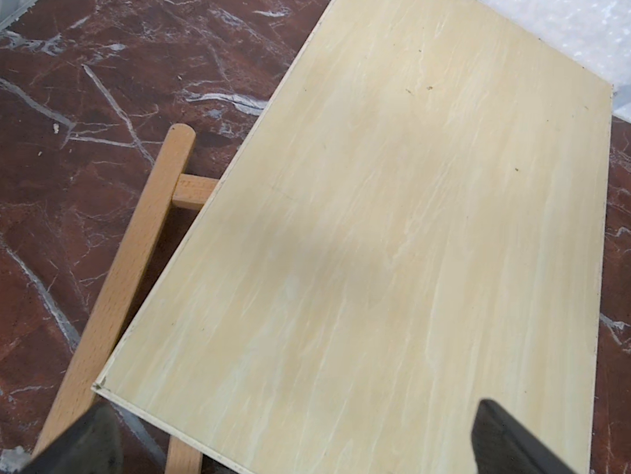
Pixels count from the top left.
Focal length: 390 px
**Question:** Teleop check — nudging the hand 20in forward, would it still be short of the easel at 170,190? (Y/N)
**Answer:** N

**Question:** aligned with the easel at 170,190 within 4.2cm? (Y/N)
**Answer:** N

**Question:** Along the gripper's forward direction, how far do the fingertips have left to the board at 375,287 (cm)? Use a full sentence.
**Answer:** The forward offset of the board at 375,287 from the gripper's fingertips along the approach axis is 14.8cm.

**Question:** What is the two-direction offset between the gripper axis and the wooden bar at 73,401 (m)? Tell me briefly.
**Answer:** The gripper should go 0.117m left and 0.094m down.

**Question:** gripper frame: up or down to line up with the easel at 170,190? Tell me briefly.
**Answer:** Shift down.

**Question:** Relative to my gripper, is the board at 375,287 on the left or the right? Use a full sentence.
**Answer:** Aligning the TCP with the board at 375,287 requires a shift to the right.

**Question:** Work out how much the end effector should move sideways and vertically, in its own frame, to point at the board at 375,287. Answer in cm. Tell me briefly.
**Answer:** Move 5.5cm right and 8.1cm down.

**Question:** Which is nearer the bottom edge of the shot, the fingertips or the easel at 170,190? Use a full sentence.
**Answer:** The fingertips are nearer the bottom of the shot than the easel at 170,190.

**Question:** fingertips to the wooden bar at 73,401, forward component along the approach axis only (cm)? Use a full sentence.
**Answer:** Only counting the approach direction, the wooden bar at 73,401 is forward of the fingertip plane by 7.7cm.

